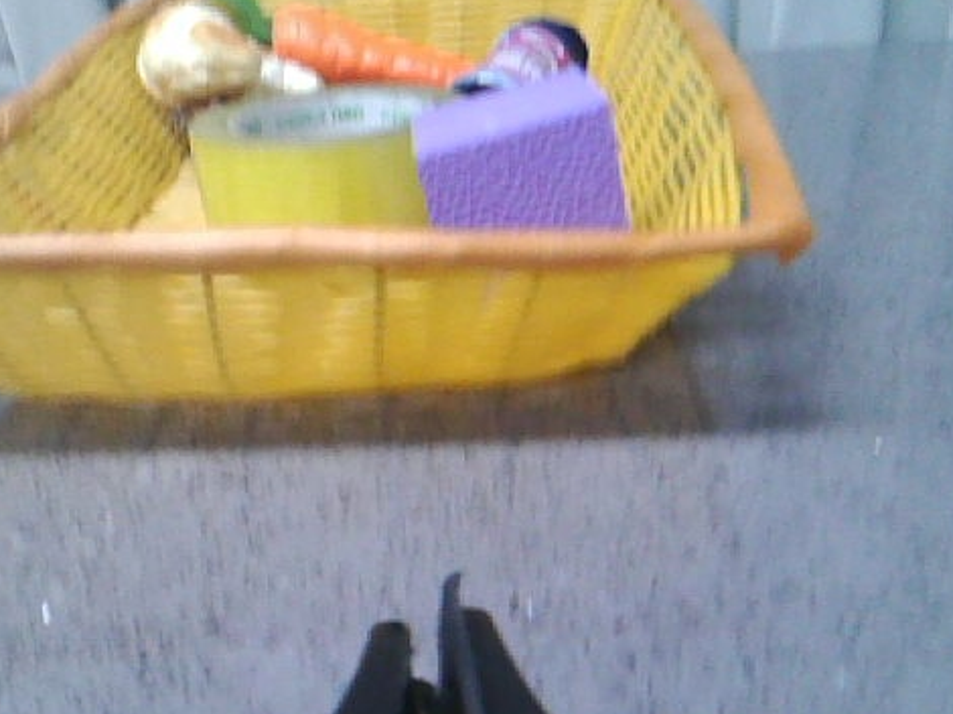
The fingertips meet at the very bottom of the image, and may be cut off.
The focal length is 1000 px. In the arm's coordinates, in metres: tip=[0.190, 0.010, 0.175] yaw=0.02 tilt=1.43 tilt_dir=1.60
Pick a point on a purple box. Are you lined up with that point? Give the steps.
Purple box: pixel (524, 151)
Going straight down, the gripper lands: below the image
Offset right in the image ~ 0.029 m
Offset up in the image ~ 0.208 m
Image right, in the arm's axes = (cos(yaw), sin(yaw)) = (cos(0.02), sin(0.02)) = (1.000, 0.020)
Image up, in the arm's axes = (-sin(yaw), cos(yaw)) = (-0.020, 1.000)
Move = offset right * image right + offset up * image up = 0.029 * (1.000, 0.020) + 0.208 * (-0.020, 1.000) = (0.025, 0.209) m
Goal = tip + move = (0.190, 0.010) + (0.025, 0.209) = (0.215, 0.219) m
Length of the move = sqrt(0.025**2 + 0.209**2) = 0.210 m
Lined up (within 0.02 m)? 0.210 >= 0.02, so no
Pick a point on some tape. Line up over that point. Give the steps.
Tape: pixel (311, 161)
Going straight down, the gripper lands: below the image
Offset right in the image ~ -0.040 m
Offset up in the image ~ 0.260 m
Image right, in the arm's axes = (cos(yaw), sin(yaw)) = (cos(0.02), sin(0.02)) = (1.000, 0.020)
Image up, in the arm's axes = (-sin(yaw), cos(yaw)) = (-0.020, 1.000)
Move = offset right * image right + offset up * image up = -0.040 * (1.000, 0.020) + 0.260 * (-0.020, 1.000) = (-0.045, 0.259) m
Goal = tip + move = (0.190, 0.010) + (-0.045, 0.259) = (0.145, 0.269) m
Length of the move = sqrt((-0.045)**2 + 0.259**2) = 0.263 m
Lined up before moving (within 0.02 m)? 0.263 >= 0.02, so no
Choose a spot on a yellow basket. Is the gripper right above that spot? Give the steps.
Yellow basket: pixel (280, 293)
Going straight down, the gripper lands: below the image
Offset right in the image ~ -0.042 m
Offset up in the image ~ 0.169 m
Image right, in the arm's axes = (cos(yaw), sin(yaw)) = (cos(0.02), sin(0.02)) = (1.000, 0.020)
Image up, in the arm's axes = (-sin(yaw), cos(yaw)) = (-0.020, 1.000)
Move = offset right * image right + offset up * image up = -0.042 * (1.000, 0.020) + 0.169 * (-0.020, 1.000) = (-0.045, 0.168) m
Goal = tip + move = (0.190, 0.010) + (-0.045, 0.168) = (0.145, 0.178) m
Length of the move = sqrt((-0.045)**2 + 0.168**2) = 0.174 m
Lined up (within 0.02 m)? 0.174 >= 0.02, so no
